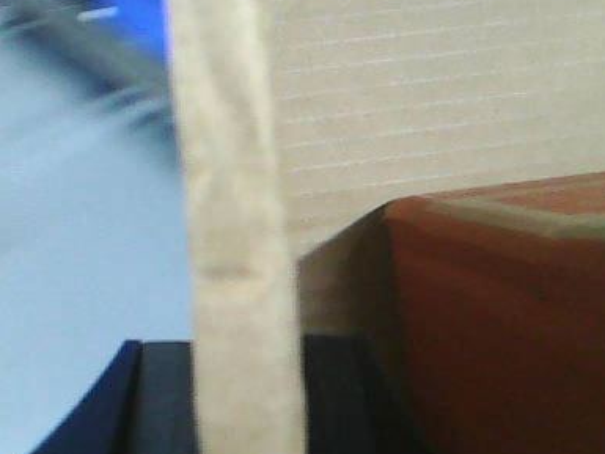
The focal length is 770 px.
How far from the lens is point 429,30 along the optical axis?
0.250m

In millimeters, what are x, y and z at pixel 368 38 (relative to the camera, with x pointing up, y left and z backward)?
(60, -21, -245)

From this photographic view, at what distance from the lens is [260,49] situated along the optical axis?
0.078 meters

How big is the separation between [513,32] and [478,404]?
0.407ft

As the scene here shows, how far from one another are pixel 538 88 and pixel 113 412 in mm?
211

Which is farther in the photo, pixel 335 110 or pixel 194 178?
pixel 335 110

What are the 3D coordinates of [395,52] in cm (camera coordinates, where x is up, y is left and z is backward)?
(5.6, -3.0, -24.7)

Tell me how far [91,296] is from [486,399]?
106.3 centimetres

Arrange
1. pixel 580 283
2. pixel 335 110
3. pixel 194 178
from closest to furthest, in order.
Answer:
pixel 194 178, pixel 580 283, pixel 335 110

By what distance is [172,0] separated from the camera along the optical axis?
7.6 centimetres

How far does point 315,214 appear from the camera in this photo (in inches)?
9.73

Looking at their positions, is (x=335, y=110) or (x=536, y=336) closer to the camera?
(x=536, y=336)

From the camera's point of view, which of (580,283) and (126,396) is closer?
(126,396)

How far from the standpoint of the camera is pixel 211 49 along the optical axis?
7.7 centimetres

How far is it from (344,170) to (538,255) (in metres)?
0.102

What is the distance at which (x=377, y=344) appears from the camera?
0.253 metres

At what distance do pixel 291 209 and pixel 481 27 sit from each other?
86mm

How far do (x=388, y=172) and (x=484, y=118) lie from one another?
0.124 ft

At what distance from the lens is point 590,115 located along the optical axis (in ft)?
0.872

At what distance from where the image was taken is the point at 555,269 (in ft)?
0.483

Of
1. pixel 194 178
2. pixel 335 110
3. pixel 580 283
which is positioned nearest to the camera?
pixel 194 178

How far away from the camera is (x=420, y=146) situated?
25.0cm

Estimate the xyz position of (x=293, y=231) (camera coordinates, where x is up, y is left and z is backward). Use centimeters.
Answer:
(-0.1, 0.3, -24.8)
